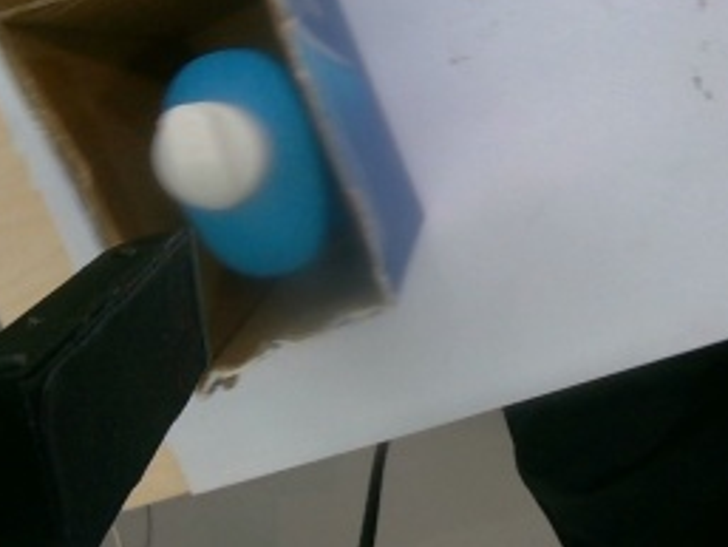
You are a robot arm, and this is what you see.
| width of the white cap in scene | 4 cm. |
